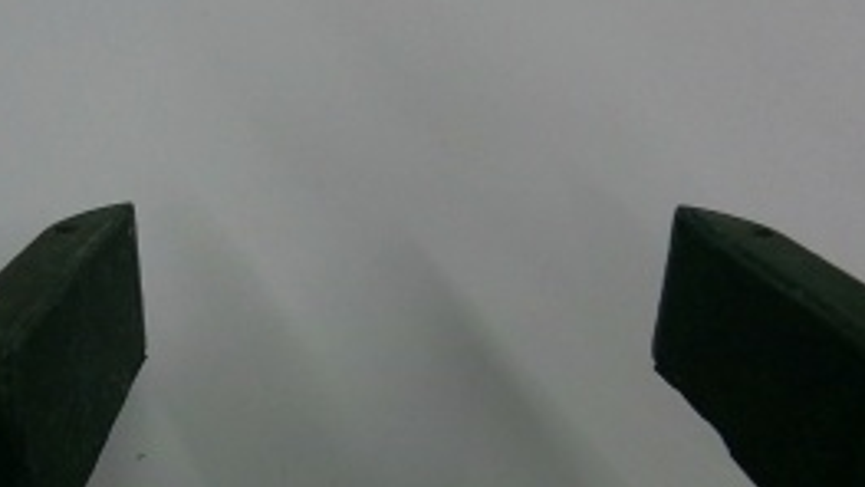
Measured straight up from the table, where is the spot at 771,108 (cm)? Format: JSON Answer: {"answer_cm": 0.0}
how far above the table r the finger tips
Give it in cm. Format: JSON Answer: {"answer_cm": 1.6}
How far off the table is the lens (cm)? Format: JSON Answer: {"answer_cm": 11.5}
